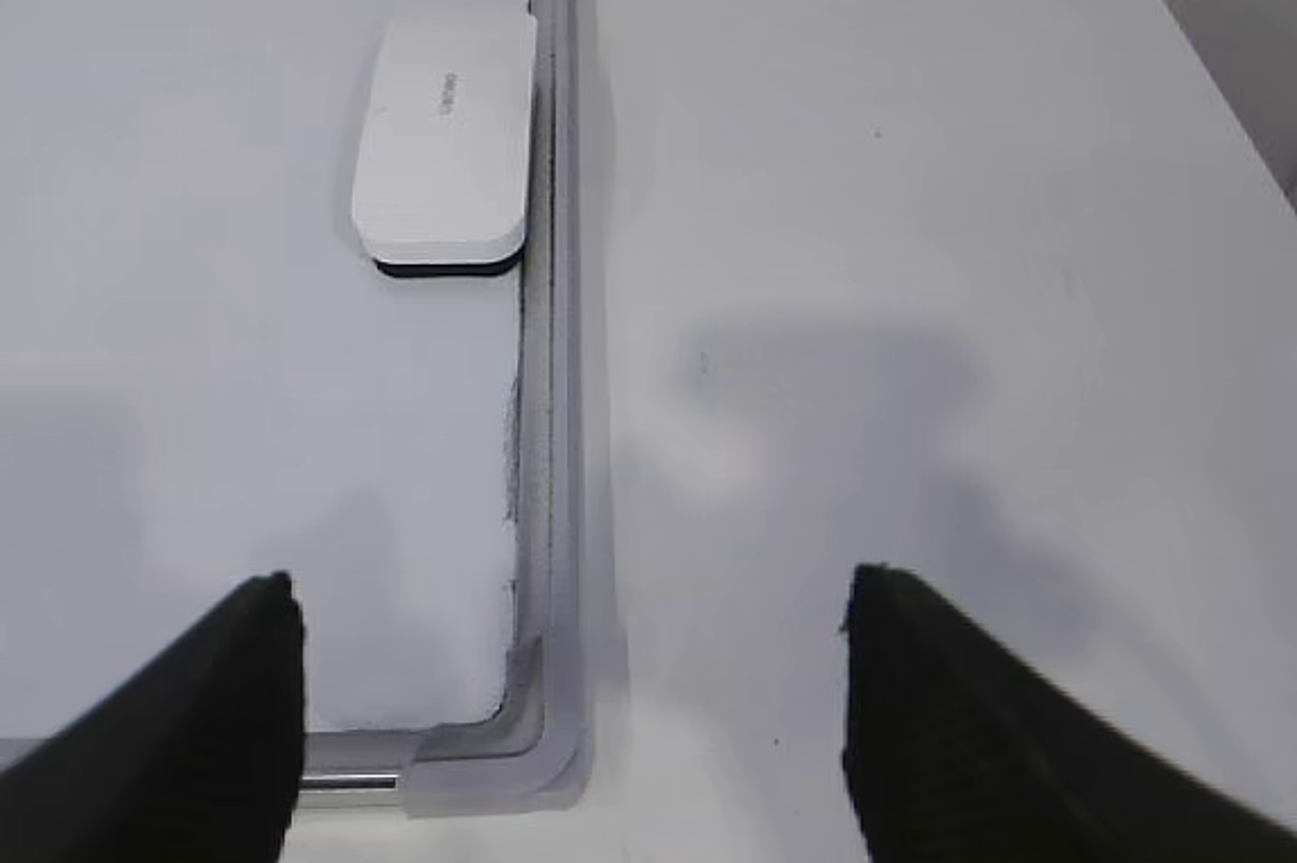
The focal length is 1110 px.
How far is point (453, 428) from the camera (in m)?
0.36
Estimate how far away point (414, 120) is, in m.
0.40
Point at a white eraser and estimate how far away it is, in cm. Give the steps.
Position in the image: (441, 188)
Edges: (363, 138), (530, 147)
Size in pixels = √((530 − 363)² + (147 − 138)²) = 167 px
Actual size ≈ 6.1 cm
Depth = focal length × actual size ÷ size in pixels = 1110 × 6.1 ÷ 167 = 40.5 cm
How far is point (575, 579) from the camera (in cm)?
32.9
